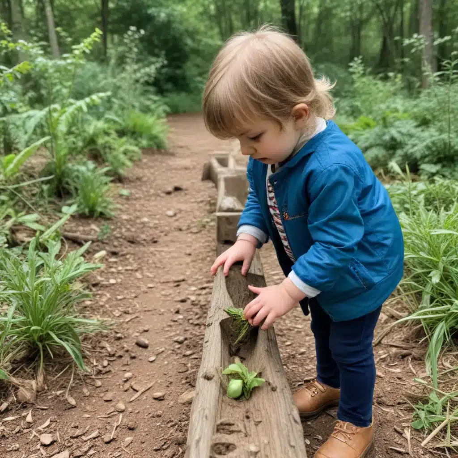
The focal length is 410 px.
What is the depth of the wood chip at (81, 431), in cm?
187.7
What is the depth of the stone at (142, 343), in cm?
252.1
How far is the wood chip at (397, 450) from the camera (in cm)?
176.6
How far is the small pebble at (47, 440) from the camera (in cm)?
183.7
